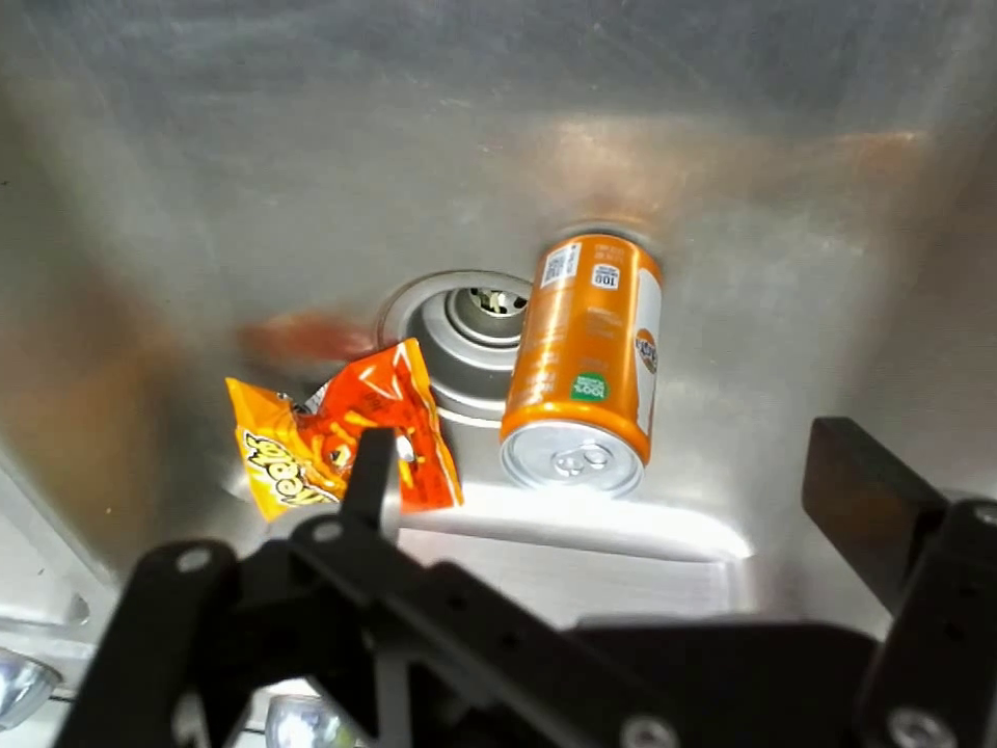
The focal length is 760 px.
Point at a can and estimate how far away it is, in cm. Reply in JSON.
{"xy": [578, 339], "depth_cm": 29.0}
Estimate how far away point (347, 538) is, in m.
0.109
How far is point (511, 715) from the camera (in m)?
0.079
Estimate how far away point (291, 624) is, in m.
0.109
